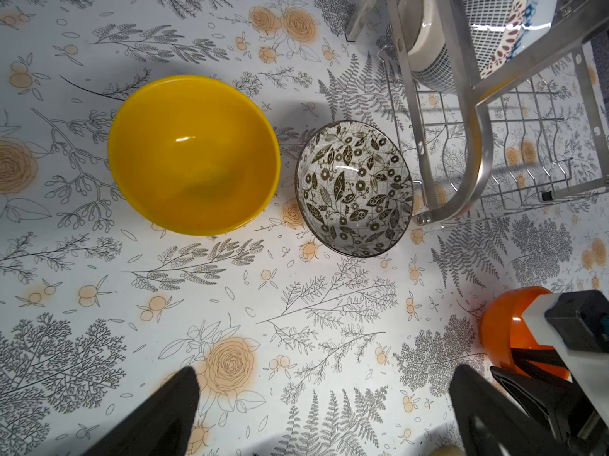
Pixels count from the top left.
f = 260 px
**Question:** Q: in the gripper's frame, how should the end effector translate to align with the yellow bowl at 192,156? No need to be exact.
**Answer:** 0.11 meters left, 0.04 meters up

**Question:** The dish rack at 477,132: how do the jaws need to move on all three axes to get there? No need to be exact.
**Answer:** 0.11 meters right, 0.06 meters up, 0.12 meters forward

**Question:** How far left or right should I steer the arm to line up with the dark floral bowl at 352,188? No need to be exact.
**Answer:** 0.03 meters right

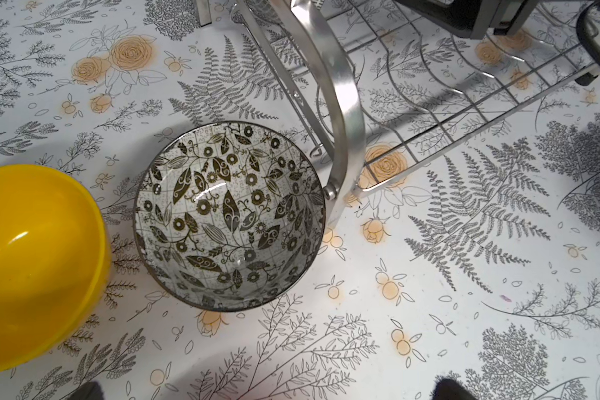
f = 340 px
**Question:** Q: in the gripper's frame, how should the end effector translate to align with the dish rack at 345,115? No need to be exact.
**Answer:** 0.04 meters right, 0.05 meters up

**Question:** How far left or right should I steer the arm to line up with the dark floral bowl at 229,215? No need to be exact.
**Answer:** 0.03 meters left

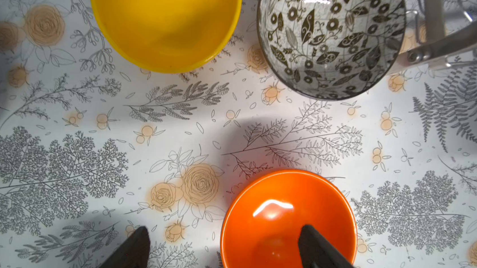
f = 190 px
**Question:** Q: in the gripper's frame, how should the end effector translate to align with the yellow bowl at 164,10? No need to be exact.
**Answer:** 0.06 meters left, 0.10 meters up

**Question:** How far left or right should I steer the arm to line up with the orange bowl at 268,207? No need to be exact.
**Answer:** 0.05 meters right

